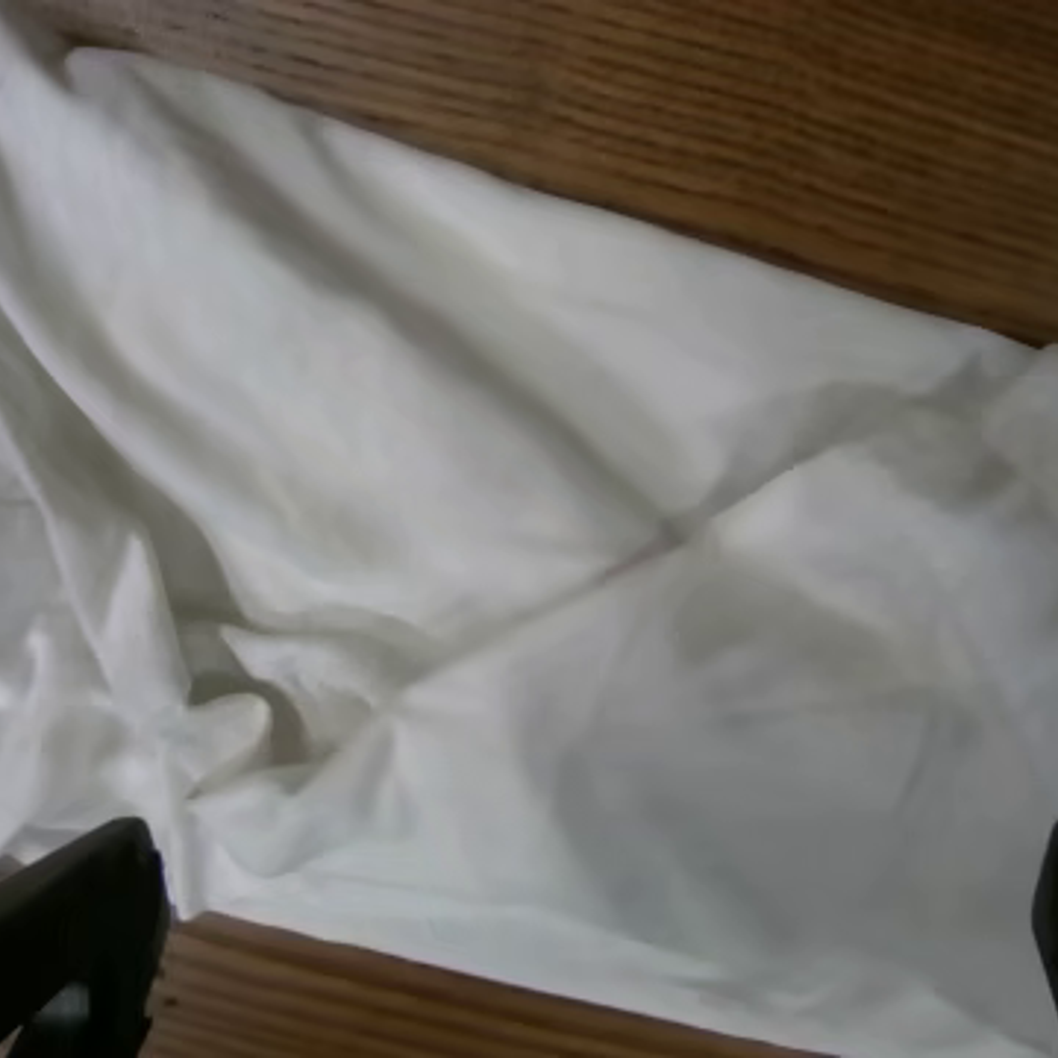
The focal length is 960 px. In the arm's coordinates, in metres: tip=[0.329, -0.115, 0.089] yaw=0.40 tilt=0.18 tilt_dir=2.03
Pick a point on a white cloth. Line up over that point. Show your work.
White cloth: at (595, 592)
Where the gripper would land: (607, 569)
Offset right in the picture ~ -0.002 m
Offset up in the picture ~ -0.005 m
Picture right, in the arm's axes = (cos(yaw), sin(yaw)) = (cos(0.40), sin(0.40)) = (0.921, 0.389)
Picture up, in the arm's axes = (-sin(yaw), cos(yaw)) = (-0.389, 0.921)
Move = offset right * picture right + offset up * picture up = -0.002 * (0.921, 0.389) + (-0.005) * (-0.389, 0.921) = (0.000, -0.005) m
New position = tip + move = (0.329, -0.115) + (0.000, -0.005) = (0.329, -0.120) m
Distance to move = sqrt(0.000**2 + (-0.005)**2) = 0.005 m
Lined up before moving (within 0.02 m)? 0.005 < 0.02, so yes
